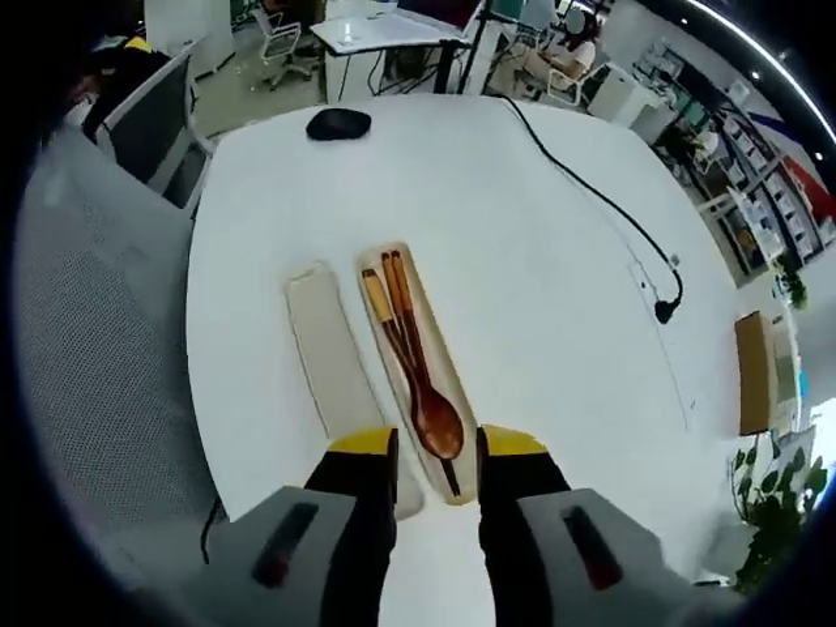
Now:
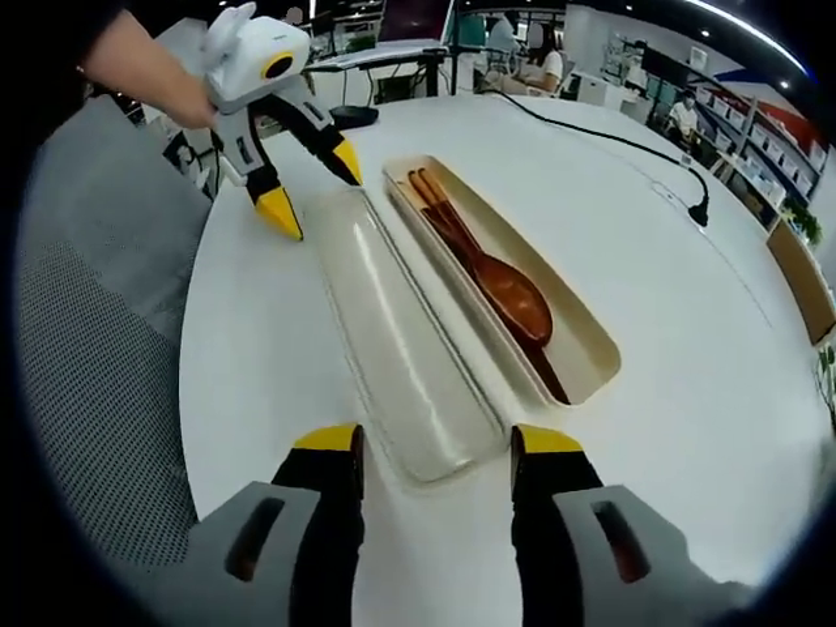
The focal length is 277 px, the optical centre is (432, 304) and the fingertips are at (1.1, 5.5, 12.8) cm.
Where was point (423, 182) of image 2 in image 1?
[393, 276]
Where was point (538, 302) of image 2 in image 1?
[456, 429]
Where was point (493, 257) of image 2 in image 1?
[436, 392]
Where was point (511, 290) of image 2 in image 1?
[440, 423]
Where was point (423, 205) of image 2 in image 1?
[388, 312]
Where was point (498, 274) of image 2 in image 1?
[435, 410]
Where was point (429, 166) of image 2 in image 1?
[402, 252]
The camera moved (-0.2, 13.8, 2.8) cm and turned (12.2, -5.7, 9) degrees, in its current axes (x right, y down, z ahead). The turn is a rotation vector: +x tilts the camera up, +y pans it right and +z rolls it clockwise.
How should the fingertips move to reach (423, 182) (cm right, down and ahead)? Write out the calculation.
Same point in image 1: (393, 276)
Lens distortion: small
Without the rotation = (393, 276) rotated by (-12.2, 5.7, -9) degrees = (421, 339)
Parallax in y = 339 - 182 = 157 px
Pixels from centre = 339 - 304 = 35 px
Depth = (focal length · move down - pixels from centre · move ahead) / parallax = (277 · 13.8 - 35 · 2.8) / 157 = (3822.6 - 98) / 157 = 3724.6 / 157 = 23.7 cm
Right of the camera ≈ -0.8 cm
Down from the camera ≈ -11.3 cm
Offset = (right, down, depth) - fingertips = (-0.8, -11.3, 23.7) - (1.1, 5.5, 12.8) = (-1.9, -16.8, 10.9) cm
Between the fingers? no
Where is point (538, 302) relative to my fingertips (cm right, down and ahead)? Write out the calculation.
Same point in image 1: (456, 429)
Lens distortion: too large to triangulate
Depth ≈ 14.6 cm
Right of the camera ≈ 5.9 cm
Down from the camera ≈ -0.1 cm
Offset = (right, down, depth) - fingertips = (5.9, -0.1, 14.6) - (1.1, 5.5, 12.8) = (4.8, -5.6, 1.8) cm
Between the fingers? no
